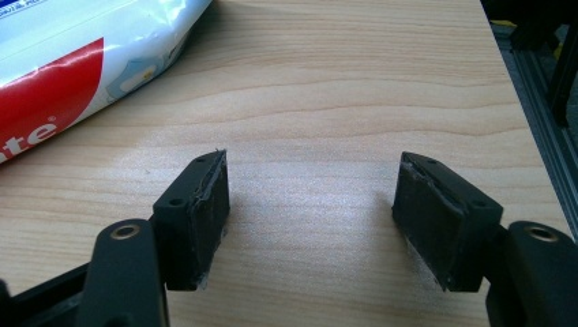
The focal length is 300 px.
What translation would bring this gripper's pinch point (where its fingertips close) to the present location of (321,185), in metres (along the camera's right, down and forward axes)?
(0.004, 0.002, 0.001)

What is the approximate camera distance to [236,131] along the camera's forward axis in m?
0.124

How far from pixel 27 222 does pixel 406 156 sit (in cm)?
13.2

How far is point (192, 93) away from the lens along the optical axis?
134 mm

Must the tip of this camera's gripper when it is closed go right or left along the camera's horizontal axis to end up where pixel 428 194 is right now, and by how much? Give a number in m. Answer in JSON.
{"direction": "right", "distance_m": 0.027}

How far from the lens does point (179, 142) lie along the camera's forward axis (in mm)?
121

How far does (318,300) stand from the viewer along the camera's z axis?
9.5 centimetres

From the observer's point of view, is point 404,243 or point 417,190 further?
point 404,243

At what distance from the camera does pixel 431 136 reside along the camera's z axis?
124 mm

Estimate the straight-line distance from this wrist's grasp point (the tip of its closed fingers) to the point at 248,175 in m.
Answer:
0.024

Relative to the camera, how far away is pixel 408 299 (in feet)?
0.312

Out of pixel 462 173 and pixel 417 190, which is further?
pixel 462 173

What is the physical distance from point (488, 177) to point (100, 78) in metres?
0.153

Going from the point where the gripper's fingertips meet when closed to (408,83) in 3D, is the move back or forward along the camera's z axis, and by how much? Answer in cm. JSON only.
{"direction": "forward", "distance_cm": 2.5}

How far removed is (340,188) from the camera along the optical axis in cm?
11.3

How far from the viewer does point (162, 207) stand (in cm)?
6.3

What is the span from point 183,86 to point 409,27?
121 mm

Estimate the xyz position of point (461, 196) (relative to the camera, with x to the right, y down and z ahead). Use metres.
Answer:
(0.039, 0.008, 0.067)

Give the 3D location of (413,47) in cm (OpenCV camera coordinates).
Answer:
(6.4, -5.9, 15.0)

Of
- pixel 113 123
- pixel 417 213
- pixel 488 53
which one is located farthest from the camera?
pixel 488 53

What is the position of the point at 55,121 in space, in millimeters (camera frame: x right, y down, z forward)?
(-86, -15, 109)

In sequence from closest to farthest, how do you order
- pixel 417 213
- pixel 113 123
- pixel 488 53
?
pixel 417 213, pixel 113 123, pixel 488 53

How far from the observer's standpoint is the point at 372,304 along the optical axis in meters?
0.094

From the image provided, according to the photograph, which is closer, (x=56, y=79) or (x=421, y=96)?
(x=56, y=79)

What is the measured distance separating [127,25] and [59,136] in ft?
0.181

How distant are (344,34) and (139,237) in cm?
13.8

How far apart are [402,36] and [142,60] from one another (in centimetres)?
12.6
